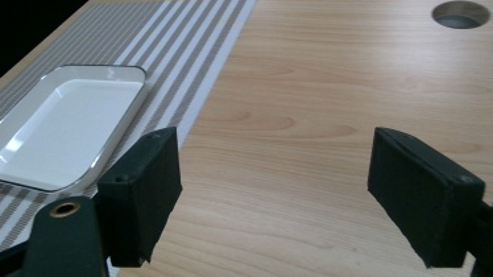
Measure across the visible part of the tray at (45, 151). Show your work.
True span: about 15.8 cm
Edge pixels: (15, 183), (127, 66)
Apparent span = sqrt((127 - 15)^2 + (183 - 66)^2) = 162 px
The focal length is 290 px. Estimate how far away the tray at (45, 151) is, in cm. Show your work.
Depth = focal length * true span / apparent span = 290 * 15.8 / 162 = 28.3 cm
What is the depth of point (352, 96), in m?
0.251
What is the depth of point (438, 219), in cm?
6.8
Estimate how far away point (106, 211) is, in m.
0.068
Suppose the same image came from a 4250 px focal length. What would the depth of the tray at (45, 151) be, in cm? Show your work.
Depth = focal length * true span / apparent span = 4250 * 15.8 / 162 = 414.5 cm
